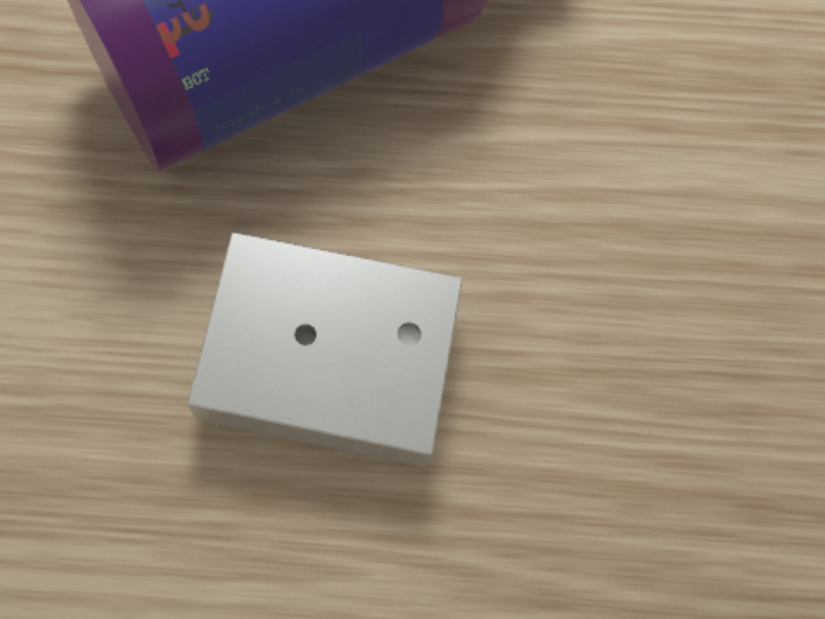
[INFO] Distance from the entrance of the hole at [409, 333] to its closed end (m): 0.004
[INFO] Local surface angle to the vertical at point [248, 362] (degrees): 90
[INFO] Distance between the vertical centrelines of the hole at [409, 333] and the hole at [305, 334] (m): 0.030
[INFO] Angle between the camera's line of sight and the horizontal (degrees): 71
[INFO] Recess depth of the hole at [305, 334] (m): 0.009
